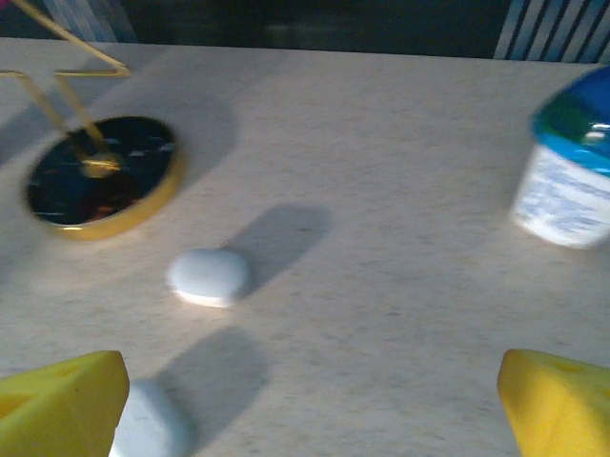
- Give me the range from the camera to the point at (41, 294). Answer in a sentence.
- In this image, the depth of the point at (41, 294) is roughly 30.8 cm.
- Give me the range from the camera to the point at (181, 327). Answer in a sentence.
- In this image, the depth of the point at (181, 327) is roughly 28.0 cm.
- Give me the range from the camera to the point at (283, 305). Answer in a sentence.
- In this image, the depth of the point at (283, 305) is roughly 28.4 cm.
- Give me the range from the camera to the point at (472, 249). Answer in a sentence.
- In this image, the depth of the point at (472, 249) is roughly 29.6 cm.
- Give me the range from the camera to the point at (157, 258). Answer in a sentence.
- In this image, the depth of the point at (157, 258) is roughly 31.9 cm.
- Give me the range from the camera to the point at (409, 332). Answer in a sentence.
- In this image, the depth of the point at (409, 332) is roughly 26.2 cm.
